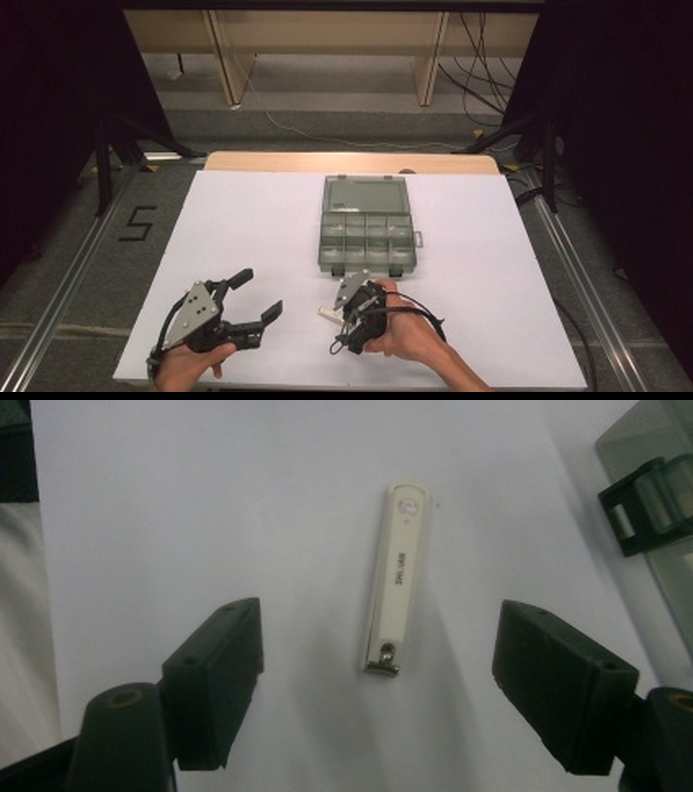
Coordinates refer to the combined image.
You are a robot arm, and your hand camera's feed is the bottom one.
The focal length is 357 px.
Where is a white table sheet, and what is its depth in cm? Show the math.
Location: (203, 507)
Edge pixels: (51, 596), (660, 596)
Size in the image = 660 - 51 = 609 px
Actual size ~ 21.9 cm
Distance = focal length * actual size / size in the image = 357 * 21.9 / 609 = 12.8 cm
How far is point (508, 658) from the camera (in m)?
0.088
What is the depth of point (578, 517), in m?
0.138
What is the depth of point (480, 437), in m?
0.143
